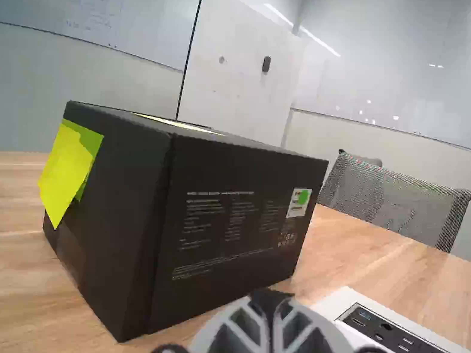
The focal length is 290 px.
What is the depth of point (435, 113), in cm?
220.1
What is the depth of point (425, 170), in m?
2.283
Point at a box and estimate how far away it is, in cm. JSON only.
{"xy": [189, 218], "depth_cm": 20.7}
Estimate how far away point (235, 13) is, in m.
2.002
